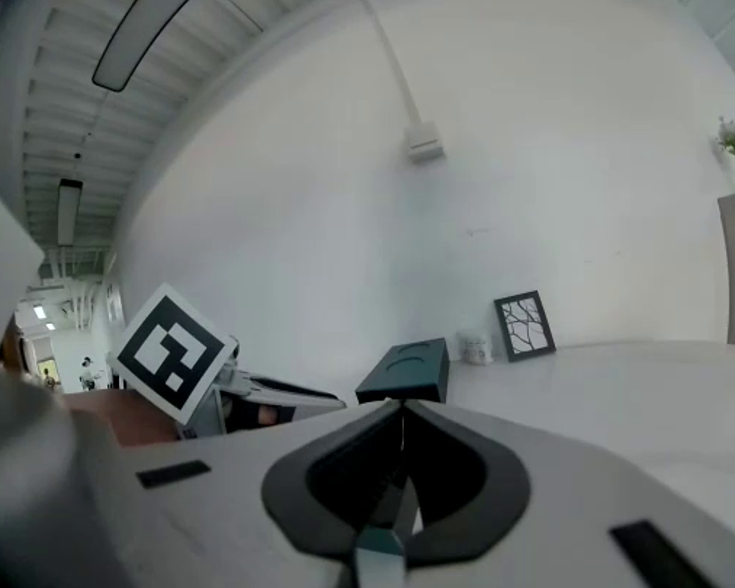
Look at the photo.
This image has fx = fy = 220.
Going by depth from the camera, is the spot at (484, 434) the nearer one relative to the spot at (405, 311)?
Yes
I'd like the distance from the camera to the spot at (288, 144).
66.9 cm
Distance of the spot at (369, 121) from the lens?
55.2 cm
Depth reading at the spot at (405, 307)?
56.7 cm
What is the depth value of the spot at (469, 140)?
45.5 cm
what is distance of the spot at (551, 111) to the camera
35.3 cm
